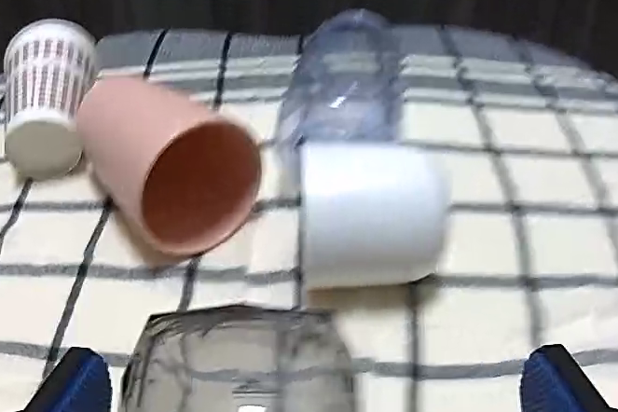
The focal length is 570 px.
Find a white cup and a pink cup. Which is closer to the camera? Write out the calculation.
White cup: at (377, 202), depth ≈ 24.5 cm
Pink cup: at (179, 169), depth ≈ 31.8 cm
Comparison: 24.5 < 31.8
Closer: white cup
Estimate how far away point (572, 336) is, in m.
0.255
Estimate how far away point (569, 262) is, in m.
0.290
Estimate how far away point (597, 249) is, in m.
0.296
